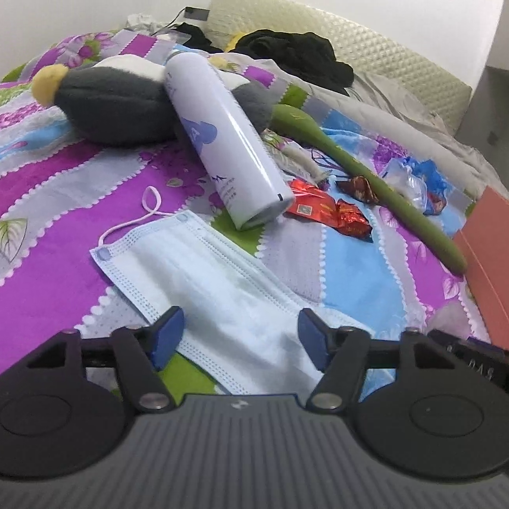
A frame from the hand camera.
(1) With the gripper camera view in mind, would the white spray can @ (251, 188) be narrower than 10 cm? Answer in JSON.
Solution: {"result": true}
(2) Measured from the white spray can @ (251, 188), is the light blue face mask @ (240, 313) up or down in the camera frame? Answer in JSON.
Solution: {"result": "down"}
